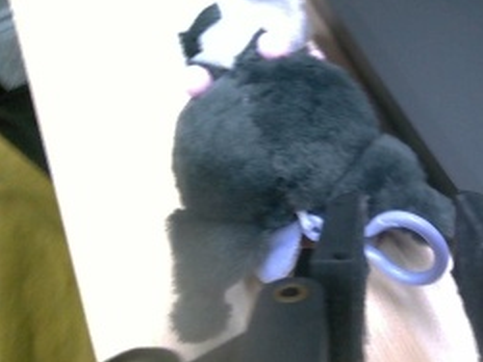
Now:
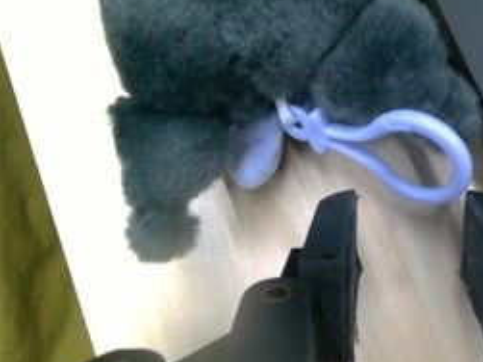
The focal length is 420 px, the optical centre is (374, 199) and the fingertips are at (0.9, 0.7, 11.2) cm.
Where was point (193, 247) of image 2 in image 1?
[224, 330]
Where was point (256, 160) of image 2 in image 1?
[279, 259]
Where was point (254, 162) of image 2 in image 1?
[277, 261]
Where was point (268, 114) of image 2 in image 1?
[292, 223]
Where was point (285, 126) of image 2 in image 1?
[305, 230]
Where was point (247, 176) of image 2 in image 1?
[270, 272]
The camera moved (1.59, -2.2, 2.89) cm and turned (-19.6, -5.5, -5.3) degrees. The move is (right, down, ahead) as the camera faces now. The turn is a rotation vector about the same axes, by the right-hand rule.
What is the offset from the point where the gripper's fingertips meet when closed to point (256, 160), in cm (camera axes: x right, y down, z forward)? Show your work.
Match in image 1: (279, 259)
Lens distortion: small
With the camera's turn undone = (279, 259) rotated by (19.6, 5.5, 5.3) degrees = (322, 107)
Parallax in x = 322 − 256 = 66 px
Pixels from centre = 322 − 374 = -52 px
Depth = (focal length × move right − pixels from centre × move ahead) / parallax = (420 × 1.59 − (-52) × 2.89) / 66 = (667.8 − (-150.28)) / 66 = 818.08 / 66 = 12.4 cm
Right of the camera = (x − centre x) × depth / focal length = (256 − 374) × 12.4 / 420 = -3.5 cm
Down from the camera = (y − centre y) × depth / focal length = (160 − 199) × 12.4 / 420 = -1.2 cm
From the fingertips = (right, down, depth) − fingertips = (-3.5, -1.2, 12.4) − (0.9, 0.7, 11.2) = (-4.4, -1.9, 1.2) cm
Between the fingers? no
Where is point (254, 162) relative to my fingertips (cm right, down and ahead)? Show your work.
Match in image 1: (277, 261)
Lens distortion: small
With the camera's turn undone = (277, 261) rotated by (19.6, 5.5, 5.3) degrees = (320, 109)
Parallax in x = 320 − 254 = 66 px
Pixels from centre = 320 − 374 = -54 px
Depth = (focal length × move right − pixels from centre × move ahead) / parallax = (420 × 1.59 − (-54) × 2.89) / 66 = (667.8 − (-156.06)) / 66 = 823.86 / 66 = 12.5 cm
Right of the camera = (x − centre x) × depth / focal length = (254 − 374) × 12.5 / 420 = -3.6 cm
Down from the camera = (y − centre y) × depth / focal length = (162 − 199) × 12.5 / 420 = -1.1 cm
From the fingertips = (right, down, depth) − fingertips = (-3.6, -1.1, 12.5) − (0.9, 0.7, 11.2) = (-4.5, -1.8, 1.3) cm
Between the fingers? no
